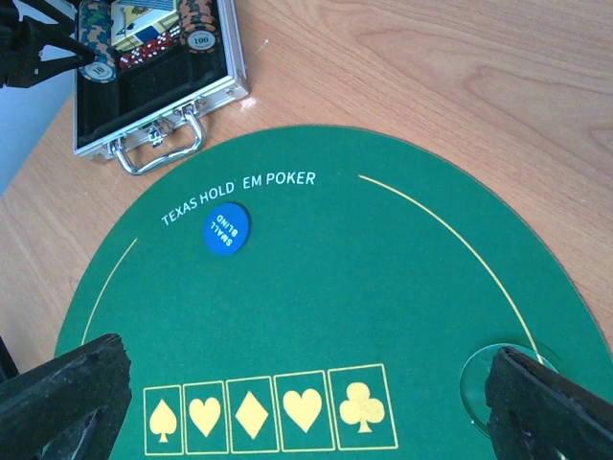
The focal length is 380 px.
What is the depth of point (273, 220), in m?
0.325
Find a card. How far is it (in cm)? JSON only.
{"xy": [360, 397], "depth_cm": 26.8}
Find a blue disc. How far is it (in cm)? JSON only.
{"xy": [226, 224], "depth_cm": 33.9}
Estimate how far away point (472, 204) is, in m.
0.266
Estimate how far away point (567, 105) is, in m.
0.257
